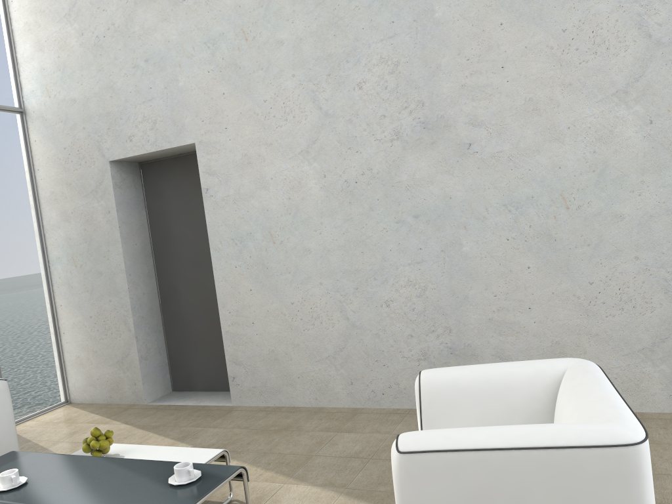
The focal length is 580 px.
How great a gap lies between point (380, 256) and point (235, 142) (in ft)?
4.65

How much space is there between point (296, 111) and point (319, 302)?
4.54 ft

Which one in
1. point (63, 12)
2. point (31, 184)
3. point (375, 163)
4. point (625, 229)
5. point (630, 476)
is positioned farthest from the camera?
point (31, 184)

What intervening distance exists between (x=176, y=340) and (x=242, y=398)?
40.1 inches

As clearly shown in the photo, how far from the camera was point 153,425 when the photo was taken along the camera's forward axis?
4400 mm

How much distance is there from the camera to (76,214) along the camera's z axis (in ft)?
16.8

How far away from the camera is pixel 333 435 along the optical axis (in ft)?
12.2

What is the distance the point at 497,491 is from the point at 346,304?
259 centimetres

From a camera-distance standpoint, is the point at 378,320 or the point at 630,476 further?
the point at 378,320

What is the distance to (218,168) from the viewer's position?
4.47 metres

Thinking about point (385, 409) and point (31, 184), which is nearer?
point (385, 409)

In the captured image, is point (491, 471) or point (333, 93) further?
point (333, 93)

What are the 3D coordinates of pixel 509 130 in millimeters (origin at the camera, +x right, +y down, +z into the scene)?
(1070, -750, 3587)

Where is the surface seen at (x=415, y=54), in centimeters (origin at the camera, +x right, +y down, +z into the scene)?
(52, -128, 377)

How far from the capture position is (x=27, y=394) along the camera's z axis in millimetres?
5035

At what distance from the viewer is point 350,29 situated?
393cm

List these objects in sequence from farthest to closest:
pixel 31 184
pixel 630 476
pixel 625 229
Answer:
pixel 31 184
pixel 625 229
pixel 630 476

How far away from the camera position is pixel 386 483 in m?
2.96

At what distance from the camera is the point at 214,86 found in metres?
4.41

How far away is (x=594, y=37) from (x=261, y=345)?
120 inches

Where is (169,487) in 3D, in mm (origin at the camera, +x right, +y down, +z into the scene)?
(-662, 939, 2317)

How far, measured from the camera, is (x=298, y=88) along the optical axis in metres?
4.13

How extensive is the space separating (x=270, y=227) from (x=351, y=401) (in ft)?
4.63
